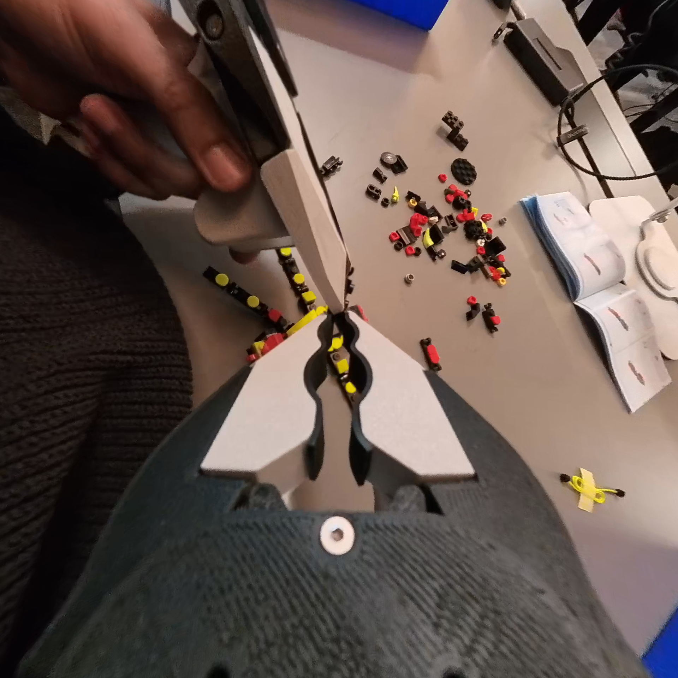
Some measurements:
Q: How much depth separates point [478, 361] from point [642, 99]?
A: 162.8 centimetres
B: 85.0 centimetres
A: A
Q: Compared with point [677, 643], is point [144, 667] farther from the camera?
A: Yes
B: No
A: B
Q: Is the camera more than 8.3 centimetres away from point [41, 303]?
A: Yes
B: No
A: A
